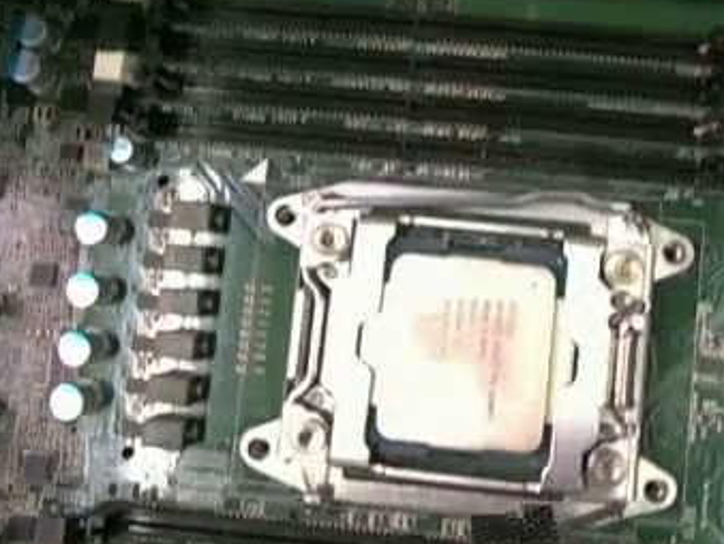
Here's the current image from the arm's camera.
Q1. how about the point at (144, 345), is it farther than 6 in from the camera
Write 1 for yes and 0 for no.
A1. 1

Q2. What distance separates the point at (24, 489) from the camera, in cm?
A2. Somewhere near 21.8 cm.

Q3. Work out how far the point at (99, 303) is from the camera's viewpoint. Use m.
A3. About 0.212 m from the camera.

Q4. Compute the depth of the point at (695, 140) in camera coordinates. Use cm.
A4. I'd say 19.2 cm.

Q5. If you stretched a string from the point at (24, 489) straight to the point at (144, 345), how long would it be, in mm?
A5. It comes to 45 mm.

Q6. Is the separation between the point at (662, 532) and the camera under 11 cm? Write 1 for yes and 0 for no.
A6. 0

